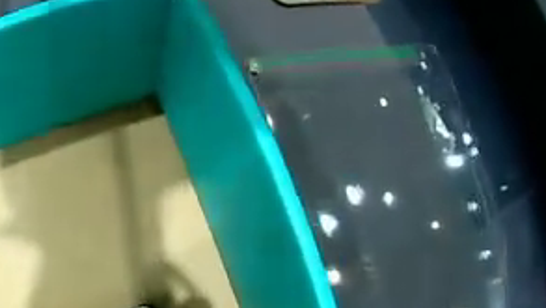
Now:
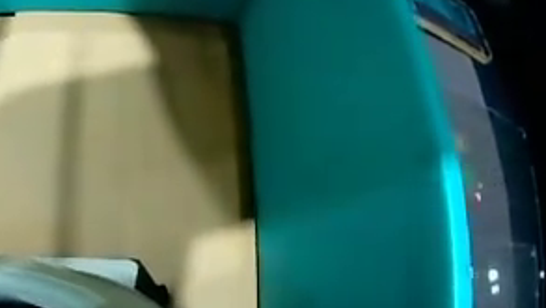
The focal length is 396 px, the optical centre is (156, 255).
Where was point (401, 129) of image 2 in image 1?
[274, 209]
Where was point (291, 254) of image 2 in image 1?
[243, 268]
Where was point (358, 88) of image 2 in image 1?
[246, 175]
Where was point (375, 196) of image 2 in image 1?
[272, 244]
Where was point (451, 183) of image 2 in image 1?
[305, 243]
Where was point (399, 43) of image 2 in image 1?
[260, 154]
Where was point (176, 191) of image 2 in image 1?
[156, 244]
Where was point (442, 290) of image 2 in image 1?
[315, 300]
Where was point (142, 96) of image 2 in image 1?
[107, 184]
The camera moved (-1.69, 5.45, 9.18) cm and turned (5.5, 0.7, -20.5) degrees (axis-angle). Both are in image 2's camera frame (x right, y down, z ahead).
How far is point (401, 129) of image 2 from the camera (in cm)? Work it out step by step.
Same point in image 1: (274, 209)
Lens distortion: too large to triangulate
Depth by eye ≈ 9.8 cm
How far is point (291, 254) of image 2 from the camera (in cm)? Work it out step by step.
Same point in image 1: (243, 268)
Lens distortion: too large to triangulate
Depth by eye ≈ 17.6 cm
